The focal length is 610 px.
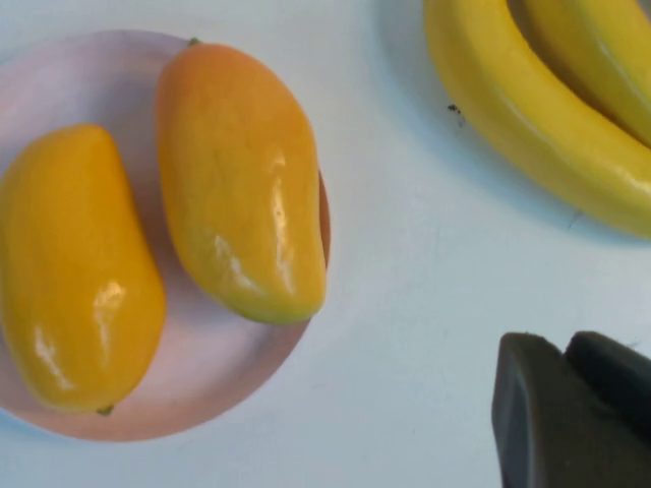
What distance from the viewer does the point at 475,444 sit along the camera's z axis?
0.282 meters

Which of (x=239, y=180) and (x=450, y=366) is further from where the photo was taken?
(x=450, y=366)

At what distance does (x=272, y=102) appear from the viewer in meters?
0.245

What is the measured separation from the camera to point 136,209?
0.874 ft

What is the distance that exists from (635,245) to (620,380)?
0.221m

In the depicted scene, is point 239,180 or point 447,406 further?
point 447,406

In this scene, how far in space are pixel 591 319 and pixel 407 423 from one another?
0.321 ft

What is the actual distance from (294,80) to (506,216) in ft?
0.395

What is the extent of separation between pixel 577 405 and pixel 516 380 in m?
0.013

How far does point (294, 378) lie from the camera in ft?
0.938

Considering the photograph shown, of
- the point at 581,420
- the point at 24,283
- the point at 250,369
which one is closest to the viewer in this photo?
the point at 581,420

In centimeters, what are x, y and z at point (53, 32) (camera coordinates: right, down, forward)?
(-13.0, -10.7, 30.1)

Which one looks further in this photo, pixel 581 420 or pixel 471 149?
pixel 471 149

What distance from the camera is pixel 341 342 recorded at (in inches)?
11.30

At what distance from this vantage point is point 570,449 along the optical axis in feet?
0.243

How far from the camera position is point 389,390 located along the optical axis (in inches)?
11.21

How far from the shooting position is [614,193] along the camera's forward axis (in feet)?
0.845

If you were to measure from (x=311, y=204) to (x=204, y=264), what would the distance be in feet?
0.160

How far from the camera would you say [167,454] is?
0.283 m

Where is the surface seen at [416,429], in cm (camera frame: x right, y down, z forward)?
(4.4, 8.1, 28.3)

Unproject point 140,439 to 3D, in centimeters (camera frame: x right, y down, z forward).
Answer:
(-7.9, 8.2, 26.9)

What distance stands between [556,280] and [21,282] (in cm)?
22.9

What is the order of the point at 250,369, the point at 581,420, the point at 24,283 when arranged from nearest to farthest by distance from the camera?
the point at 581,420
the point at 24,283
the point at 250,369
